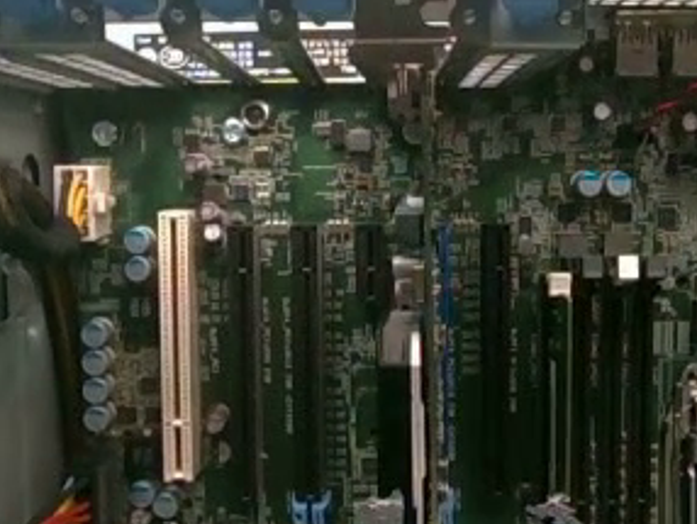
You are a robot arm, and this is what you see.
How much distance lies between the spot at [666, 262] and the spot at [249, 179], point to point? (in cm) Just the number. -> 13.6
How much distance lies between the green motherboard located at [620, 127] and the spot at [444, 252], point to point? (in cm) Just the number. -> 7.0
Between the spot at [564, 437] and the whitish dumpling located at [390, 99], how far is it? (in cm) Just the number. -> not found
